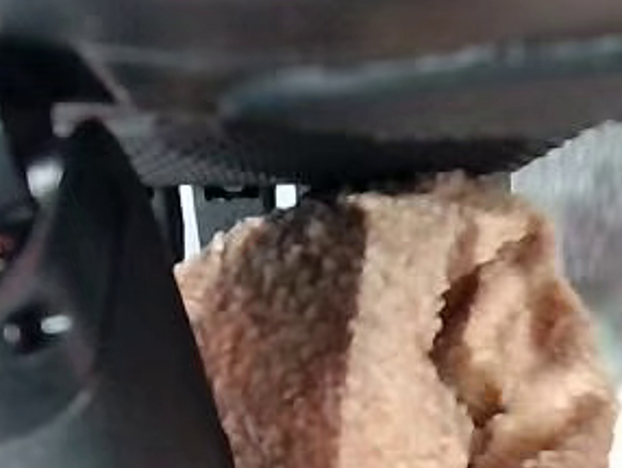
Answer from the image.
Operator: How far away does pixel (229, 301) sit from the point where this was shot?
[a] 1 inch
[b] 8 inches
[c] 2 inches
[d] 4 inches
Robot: [d]
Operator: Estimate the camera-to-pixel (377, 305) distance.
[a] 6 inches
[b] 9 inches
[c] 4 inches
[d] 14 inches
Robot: [c]
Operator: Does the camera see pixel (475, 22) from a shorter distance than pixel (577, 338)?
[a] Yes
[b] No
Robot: [a]
